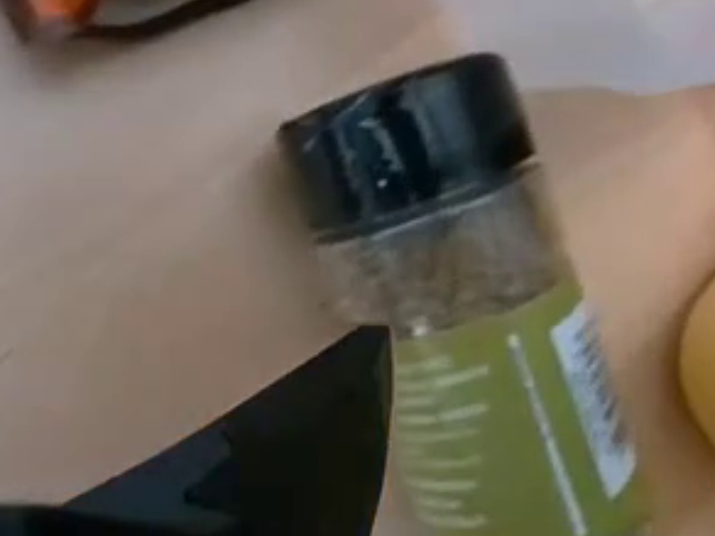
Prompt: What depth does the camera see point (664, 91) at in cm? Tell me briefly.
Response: Point (664, 91) sits 19 cm from the camera.

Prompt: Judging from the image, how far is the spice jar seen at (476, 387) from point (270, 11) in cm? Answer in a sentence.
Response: The straight-line distance between the spice jar seen at (476, 387) and point (270, 11) is 9 cm.

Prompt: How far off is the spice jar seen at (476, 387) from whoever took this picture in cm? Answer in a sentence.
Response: Relative to the camera, the spice jar seen at (476, 387) sits at a depth of 13 cm.

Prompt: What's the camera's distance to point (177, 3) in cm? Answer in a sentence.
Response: Judging by eye, point (177, 3) is 14 cm from the camera.

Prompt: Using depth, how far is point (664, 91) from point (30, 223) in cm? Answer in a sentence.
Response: The actual distance between point (664, 91) and point (30, 223) is close to 14 cm.

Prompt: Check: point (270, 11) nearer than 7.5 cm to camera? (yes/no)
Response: no

